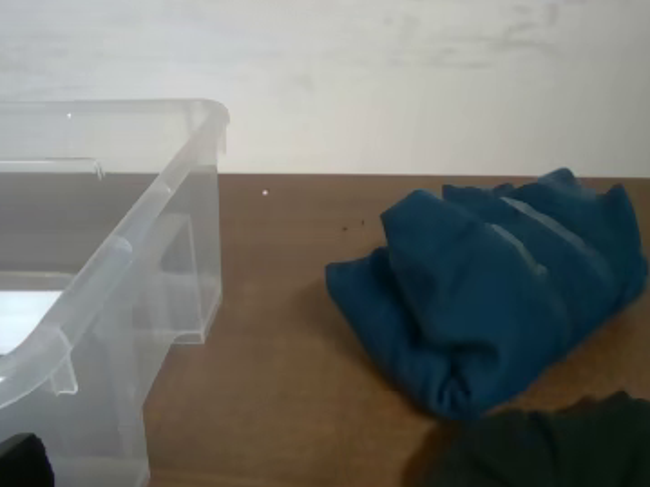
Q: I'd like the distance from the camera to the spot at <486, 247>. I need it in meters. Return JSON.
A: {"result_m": 0.303}
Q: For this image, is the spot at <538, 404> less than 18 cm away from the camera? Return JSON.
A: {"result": false}
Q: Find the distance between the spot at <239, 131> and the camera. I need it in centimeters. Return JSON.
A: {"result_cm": 61.4}
